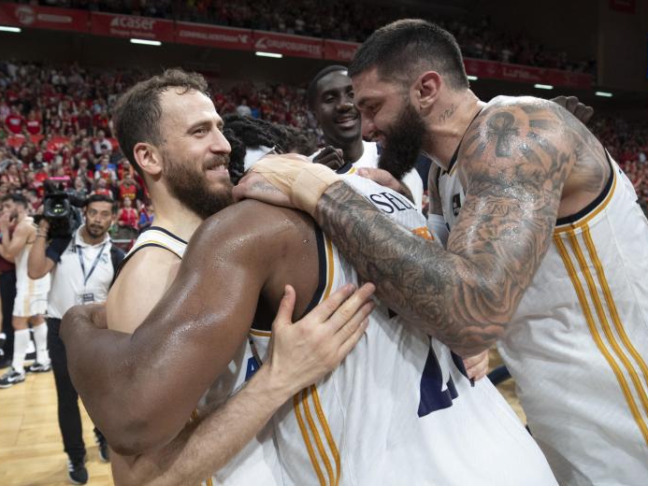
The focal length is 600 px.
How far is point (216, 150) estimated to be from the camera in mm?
2008

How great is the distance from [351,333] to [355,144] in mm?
2616

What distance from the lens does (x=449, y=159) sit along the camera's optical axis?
1.82 metres

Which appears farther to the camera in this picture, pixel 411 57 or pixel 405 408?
pixel 411 57

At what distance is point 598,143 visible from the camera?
5.19 feet

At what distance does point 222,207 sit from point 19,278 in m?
5.50

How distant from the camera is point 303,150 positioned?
212 cm

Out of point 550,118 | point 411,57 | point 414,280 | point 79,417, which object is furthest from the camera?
point 79,417

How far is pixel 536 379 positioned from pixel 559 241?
43 centimetres

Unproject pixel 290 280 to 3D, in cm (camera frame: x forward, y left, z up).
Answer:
(130, 7, -8)

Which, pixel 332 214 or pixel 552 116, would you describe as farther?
pixel 552 116

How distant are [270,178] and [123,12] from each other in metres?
18.8

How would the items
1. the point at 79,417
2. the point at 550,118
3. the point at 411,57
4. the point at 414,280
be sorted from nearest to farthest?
the point at 414,280 < the point at 550,118 < the point at 411,57 < the point at 79,417

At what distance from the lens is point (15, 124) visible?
49.1ft

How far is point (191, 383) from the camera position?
3.85 ft

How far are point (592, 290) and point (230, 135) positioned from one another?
4.19 ft

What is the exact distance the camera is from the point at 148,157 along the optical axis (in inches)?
79.4

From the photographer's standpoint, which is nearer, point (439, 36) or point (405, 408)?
point (405, 408)

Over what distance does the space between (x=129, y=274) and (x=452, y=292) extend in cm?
88

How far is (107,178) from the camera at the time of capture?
1241cm

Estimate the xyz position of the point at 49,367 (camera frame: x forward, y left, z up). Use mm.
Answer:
(7079, 3225, -1465)

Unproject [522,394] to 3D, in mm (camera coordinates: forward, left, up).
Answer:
(1810, -606, -464)

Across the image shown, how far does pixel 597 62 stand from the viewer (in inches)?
971
